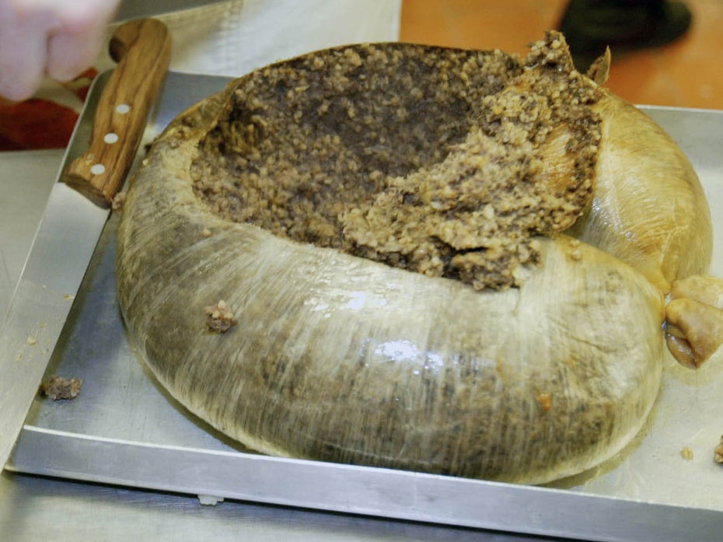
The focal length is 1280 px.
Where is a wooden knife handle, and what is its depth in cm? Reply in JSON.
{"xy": [123, 109], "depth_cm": 72.6}
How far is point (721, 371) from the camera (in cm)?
68.1
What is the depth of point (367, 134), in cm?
69.2
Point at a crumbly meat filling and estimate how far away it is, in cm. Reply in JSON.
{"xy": [408, 153], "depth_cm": 69.3}
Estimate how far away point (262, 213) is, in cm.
66.2
